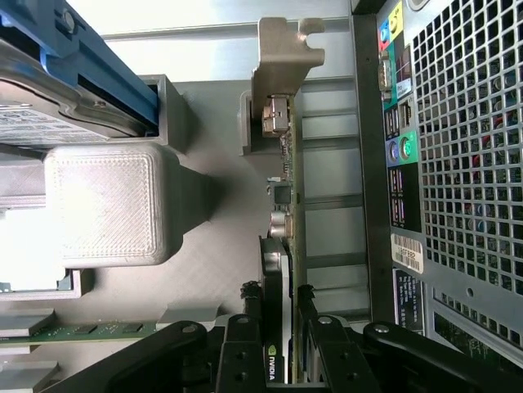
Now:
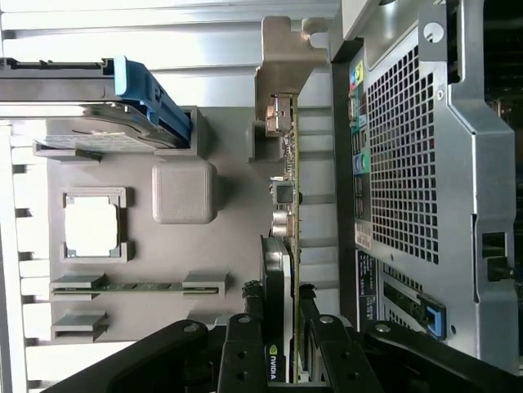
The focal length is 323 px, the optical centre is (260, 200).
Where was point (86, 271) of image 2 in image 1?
[28, 310]
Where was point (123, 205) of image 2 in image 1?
hidden
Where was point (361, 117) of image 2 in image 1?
[401, 84]
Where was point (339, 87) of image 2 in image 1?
[365, 46]
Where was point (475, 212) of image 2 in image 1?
out of view
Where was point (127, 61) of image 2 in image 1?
out of view
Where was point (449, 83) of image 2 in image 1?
out of view
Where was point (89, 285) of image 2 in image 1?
[26, 332]
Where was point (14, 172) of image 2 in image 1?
out of view
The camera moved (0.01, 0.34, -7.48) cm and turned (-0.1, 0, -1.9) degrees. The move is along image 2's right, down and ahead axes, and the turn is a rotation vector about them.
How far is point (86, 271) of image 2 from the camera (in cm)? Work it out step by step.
Same point in image 1: (28, 310)
Lens distortion: small
With the camera's turn undone = (28, 310) rotated by (0.1, 0, 1.9) degrees = (25, 302)
Disparity in x = 25 − 86 = -61 px
Pixels from centre = 25 − 260 = -235 px
Depth = (focal length × move right − pixels from centre × move ahead) ÷ disparity = (323 × 0.01 − (-235) × (-7.48)) ÷ (-61) = (3.23 − 1757.8) ÷ (-61) = -1754.57 ÷ (-61) = 28.8 cm
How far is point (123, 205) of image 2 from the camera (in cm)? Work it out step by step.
Same point in image 1: hidden, so can't triangulate
Depth by eye ≈ 27.4 cm
